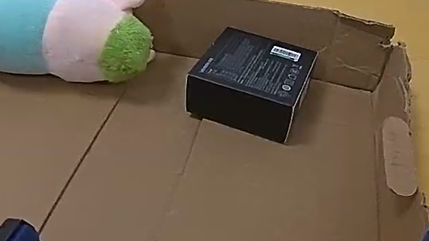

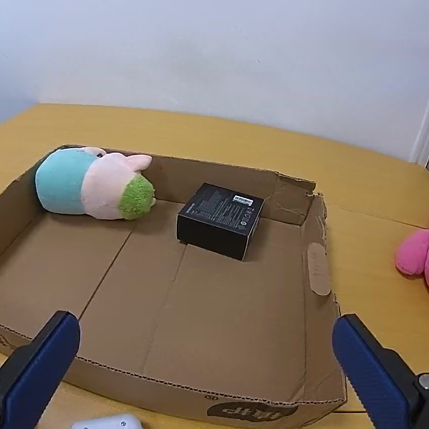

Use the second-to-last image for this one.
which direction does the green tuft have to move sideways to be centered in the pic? right
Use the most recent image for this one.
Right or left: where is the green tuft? left
